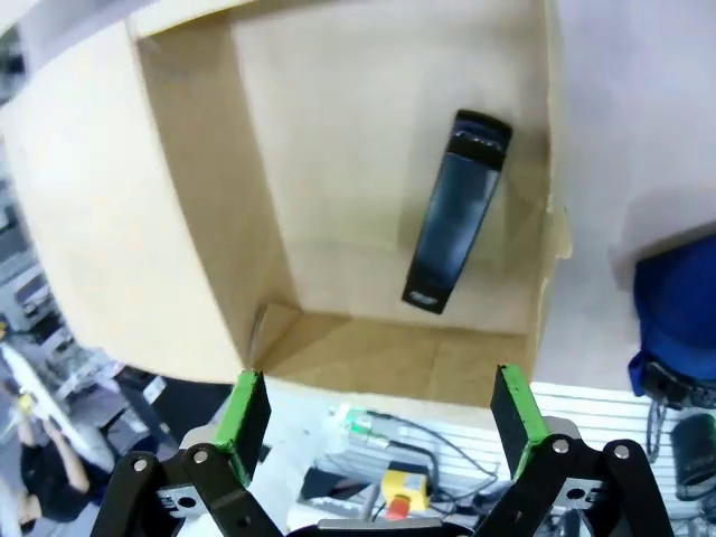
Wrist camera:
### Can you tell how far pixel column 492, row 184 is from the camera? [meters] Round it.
0.20 m.

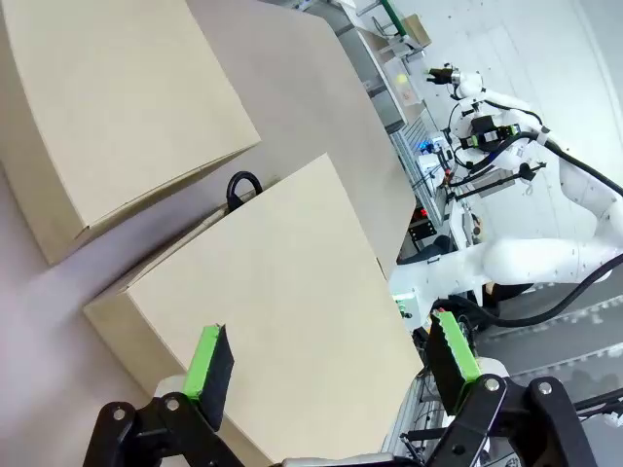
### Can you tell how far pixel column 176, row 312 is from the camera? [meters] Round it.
0.18 m.

